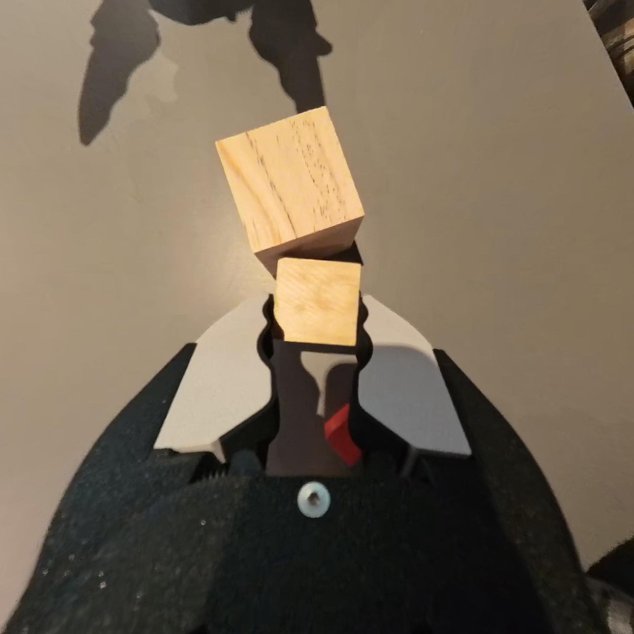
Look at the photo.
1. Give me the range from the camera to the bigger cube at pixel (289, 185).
approx. 11.4 cm
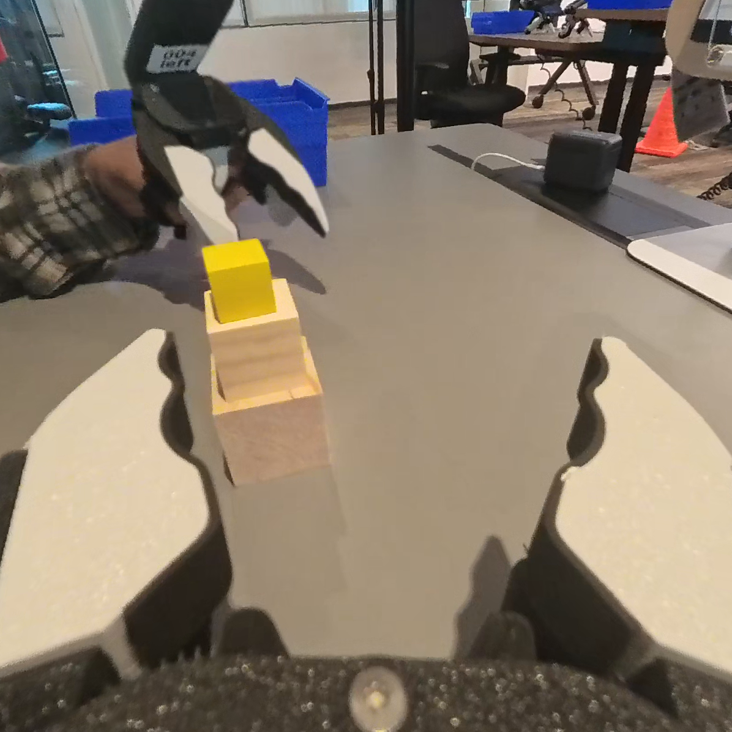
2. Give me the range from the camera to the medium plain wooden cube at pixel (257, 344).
approx. 21.7 cm
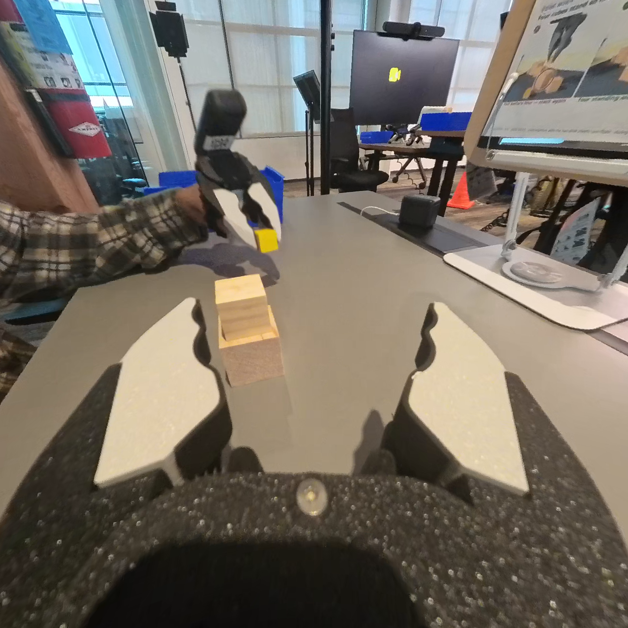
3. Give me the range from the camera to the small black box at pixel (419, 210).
approx. 57.8 cm
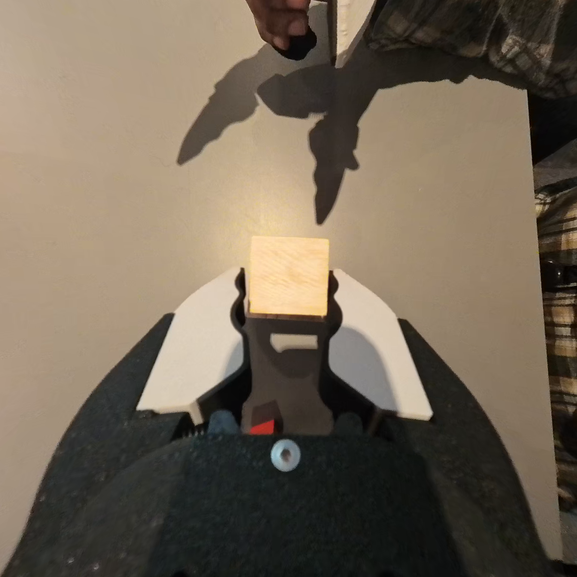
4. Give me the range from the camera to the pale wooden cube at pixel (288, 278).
approx. 12.0 cm
